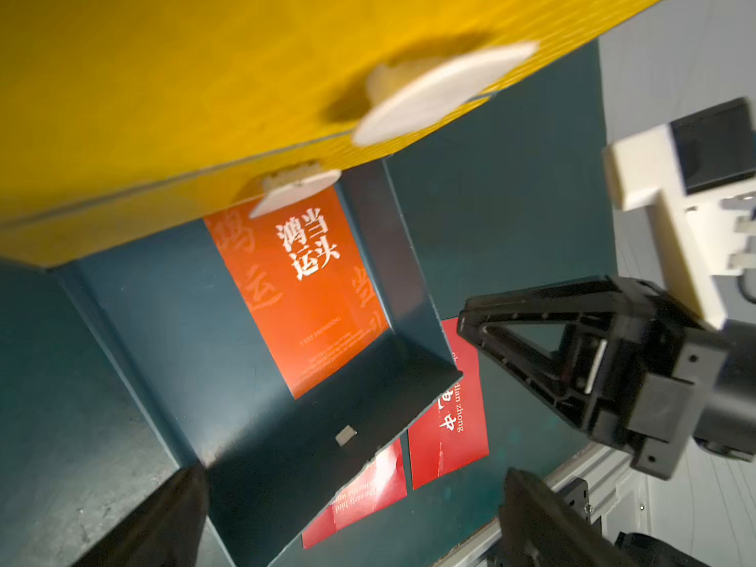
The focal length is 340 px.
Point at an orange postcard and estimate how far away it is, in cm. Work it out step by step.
Location: (305, 297)
Endpoints: (249, 309), (360, 253)
Span in pixels = √((360 − 249)² + (309 − 253)²) = 124 px
Actual span ≈ 9.8 cm
Distance = focal length × actual span / span in pixels = 340 × 9.8 / 124 = 26.9 cm
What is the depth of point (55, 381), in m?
0.187
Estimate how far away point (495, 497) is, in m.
0.370
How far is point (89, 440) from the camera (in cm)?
19.4
